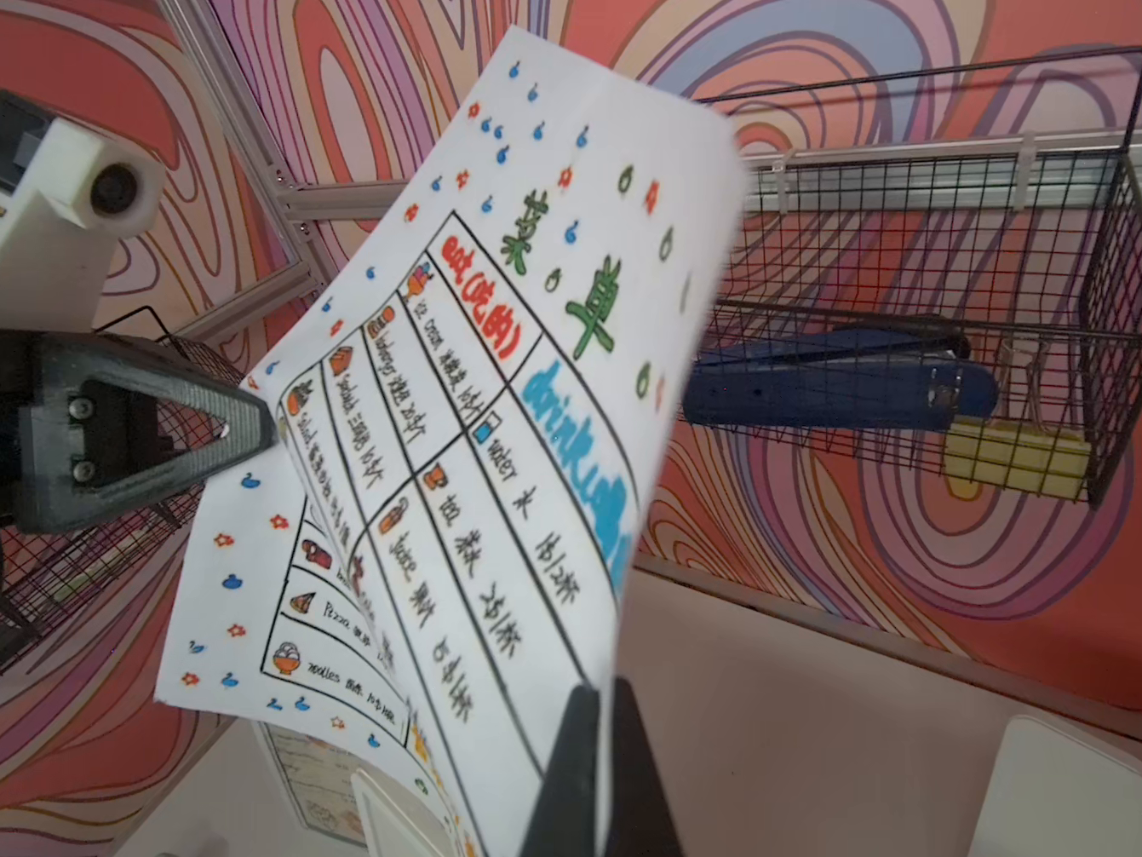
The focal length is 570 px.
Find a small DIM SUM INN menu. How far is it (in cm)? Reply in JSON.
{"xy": [405, 569], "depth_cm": 15.3}
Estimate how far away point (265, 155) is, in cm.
69.3
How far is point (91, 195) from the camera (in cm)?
21.9
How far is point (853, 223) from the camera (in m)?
0.432
